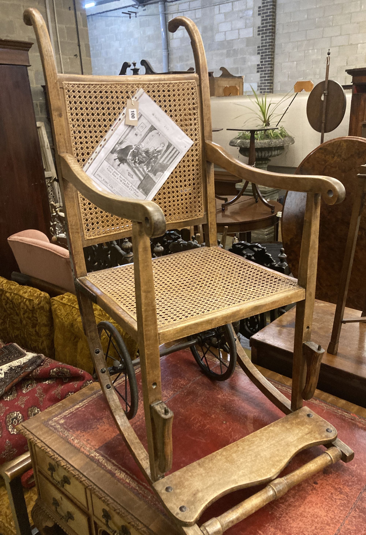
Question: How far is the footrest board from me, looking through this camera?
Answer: 1.55 m

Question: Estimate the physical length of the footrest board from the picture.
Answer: 0.45 m

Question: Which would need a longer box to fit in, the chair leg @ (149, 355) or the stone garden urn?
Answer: the chair leg

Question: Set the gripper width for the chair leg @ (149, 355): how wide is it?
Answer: 0.04 m

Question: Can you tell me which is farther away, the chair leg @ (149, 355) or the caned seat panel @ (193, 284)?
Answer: the caned seat panel

